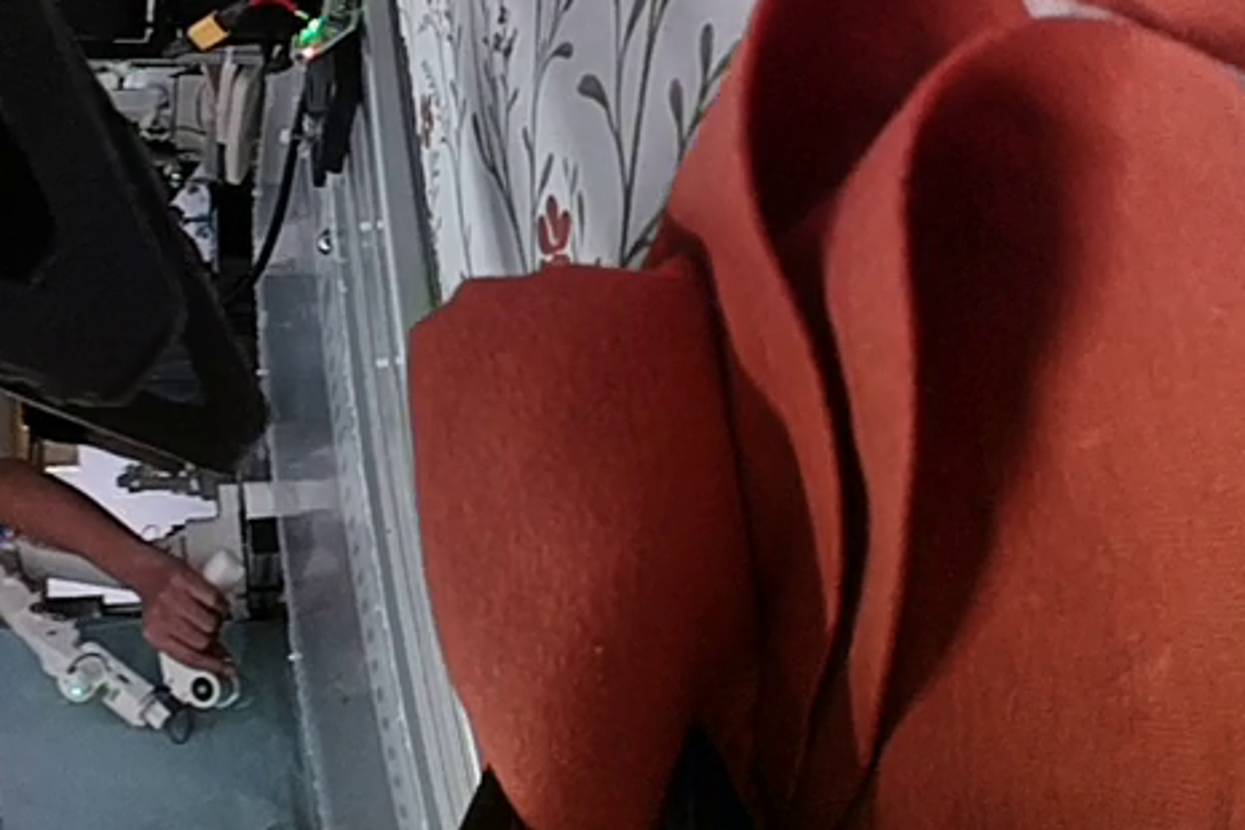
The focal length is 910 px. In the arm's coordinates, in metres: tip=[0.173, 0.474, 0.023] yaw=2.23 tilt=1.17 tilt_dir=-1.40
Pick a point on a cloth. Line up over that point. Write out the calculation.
Cloth: at (986, 469)
Going straight down, the gripper lands at: (731, 748)
Gap right in the picture: about 0.038 m
Gap up in the picture: about 0.039 m
Picture right, in the arm's axes = (cos(yaw), sin(yaw)) = (cos(2.23), sin(2.23)) = (-0.612, 0.790)
Picture up, in the arm's axes = (-sin(yaw), cos(yaw)) = (-0.790, -0.612)
Move = gap right * picture right + gap up * picture up = 0.038 * (-0.612, 0.790) + 0.039 * (-0.790, -0.612) = (-0.054, 0.006) m
New position = tip + move = (0.173, 0.474) + (-0.054, 0.006) = (0.119, 0.480) m
Distance to move = sqrt((-0.054)^2 + 0.006^2) = 0.054 m
Already lined up (within 0.02 m)? 0.054 >= 0.02, so no
